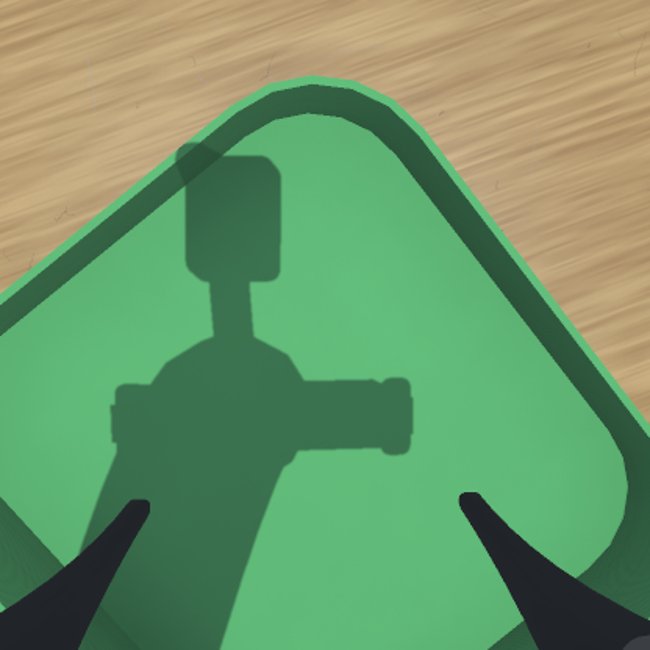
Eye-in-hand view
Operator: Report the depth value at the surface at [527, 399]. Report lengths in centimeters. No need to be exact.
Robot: 24 cm or so.
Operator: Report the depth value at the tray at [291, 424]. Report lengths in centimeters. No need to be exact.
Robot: 23 cm or so.
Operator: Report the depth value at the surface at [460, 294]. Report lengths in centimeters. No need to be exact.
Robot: 23 cm or so.
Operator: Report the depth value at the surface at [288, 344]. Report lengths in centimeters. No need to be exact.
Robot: 23 cm or so.
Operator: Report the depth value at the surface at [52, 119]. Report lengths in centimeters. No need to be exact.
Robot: 22 cm or so.
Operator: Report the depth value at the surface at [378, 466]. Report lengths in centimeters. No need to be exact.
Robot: 24 cm or so.
